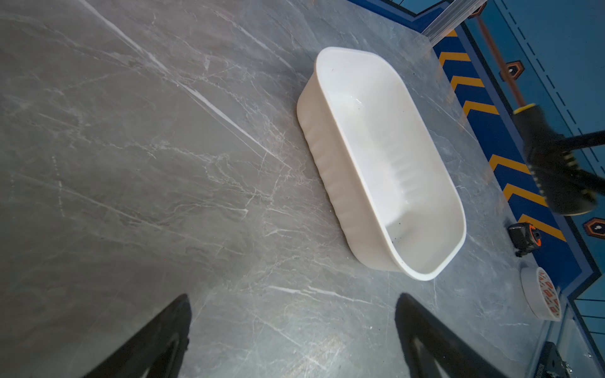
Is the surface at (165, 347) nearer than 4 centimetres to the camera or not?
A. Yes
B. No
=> B
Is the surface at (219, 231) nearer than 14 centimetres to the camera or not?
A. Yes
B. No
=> B
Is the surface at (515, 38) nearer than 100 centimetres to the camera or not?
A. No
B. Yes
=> B
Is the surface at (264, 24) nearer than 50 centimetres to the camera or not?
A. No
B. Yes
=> B
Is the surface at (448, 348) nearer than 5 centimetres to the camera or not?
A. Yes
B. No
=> B
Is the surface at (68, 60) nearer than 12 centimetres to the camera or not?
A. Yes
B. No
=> B
